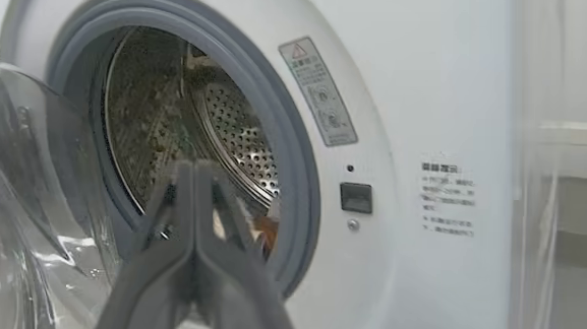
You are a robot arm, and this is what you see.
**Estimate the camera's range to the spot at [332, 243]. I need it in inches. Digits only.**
16.1

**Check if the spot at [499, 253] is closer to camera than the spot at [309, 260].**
yes

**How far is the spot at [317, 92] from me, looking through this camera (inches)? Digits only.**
14.3

